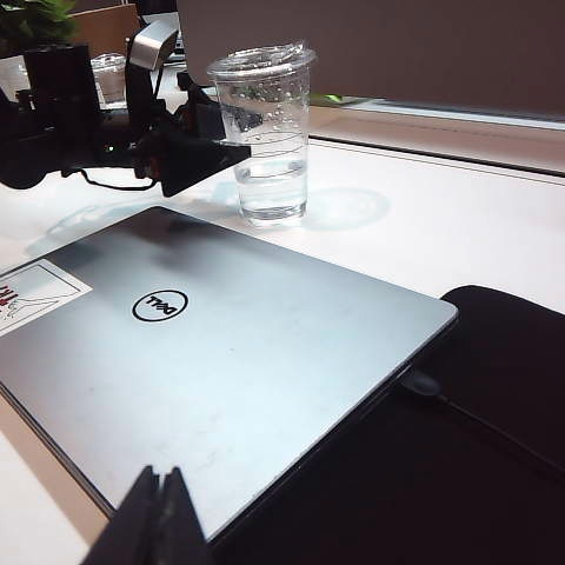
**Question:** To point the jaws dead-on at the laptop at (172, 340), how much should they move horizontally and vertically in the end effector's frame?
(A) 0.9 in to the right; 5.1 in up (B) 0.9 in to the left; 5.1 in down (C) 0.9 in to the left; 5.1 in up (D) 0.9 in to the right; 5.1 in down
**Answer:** (B) 0.9 in to the left; 5.1 in down

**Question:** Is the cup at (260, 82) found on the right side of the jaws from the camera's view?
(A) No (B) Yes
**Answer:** (B) Yes

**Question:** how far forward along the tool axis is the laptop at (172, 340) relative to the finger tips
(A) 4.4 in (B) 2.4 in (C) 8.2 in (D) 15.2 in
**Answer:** (C) 8.2 in

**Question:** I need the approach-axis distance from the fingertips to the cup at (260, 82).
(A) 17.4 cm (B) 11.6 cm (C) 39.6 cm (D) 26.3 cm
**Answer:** (C) 39.6 cm

